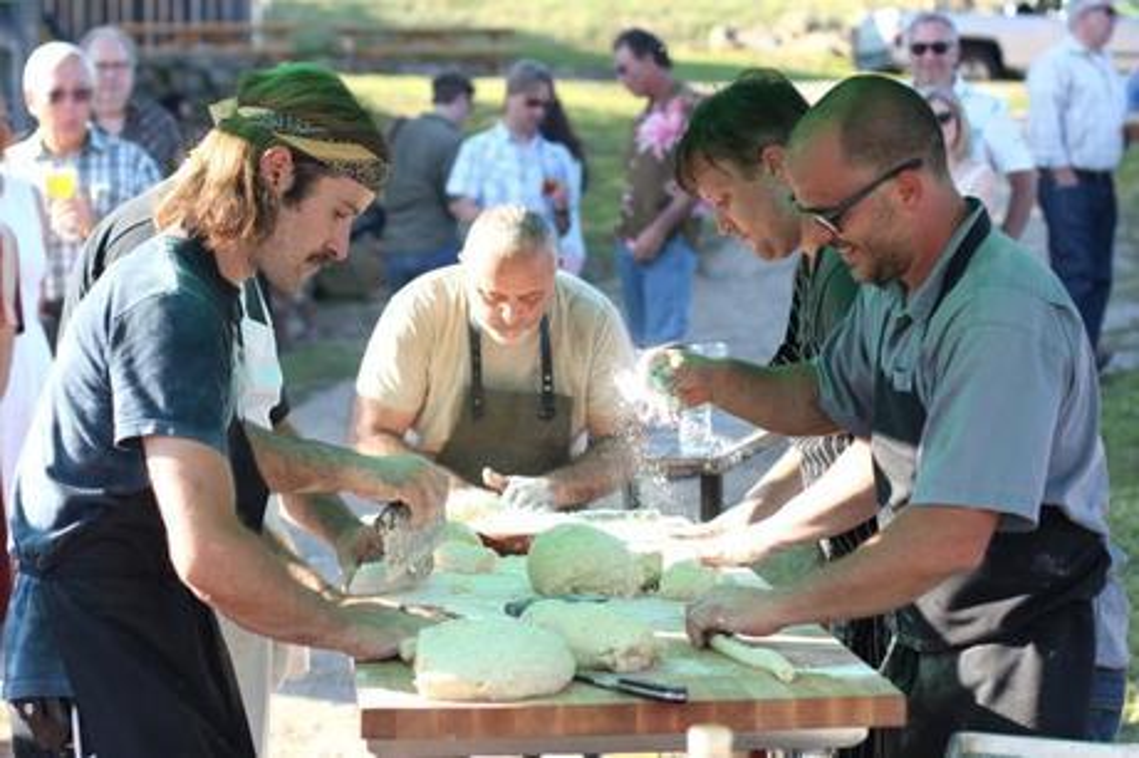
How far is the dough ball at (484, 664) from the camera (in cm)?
326.6
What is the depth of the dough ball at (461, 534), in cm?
439.1
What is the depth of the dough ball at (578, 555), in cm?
397.7
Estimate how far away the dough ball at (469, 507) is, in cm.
507.0
